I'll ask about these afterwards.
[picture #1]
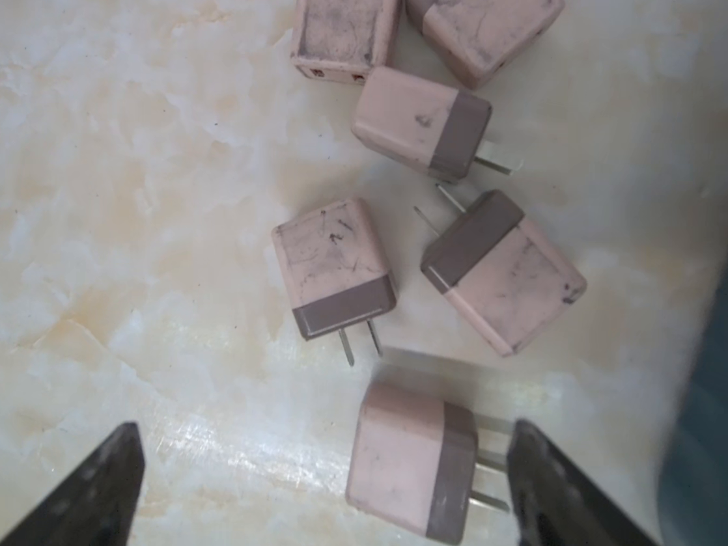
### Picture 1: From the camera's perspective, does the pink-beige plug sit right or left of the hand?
Right

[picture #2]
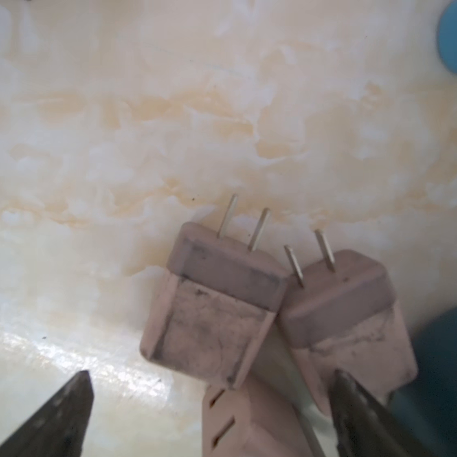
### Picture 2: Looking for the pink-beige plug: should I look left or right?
Right

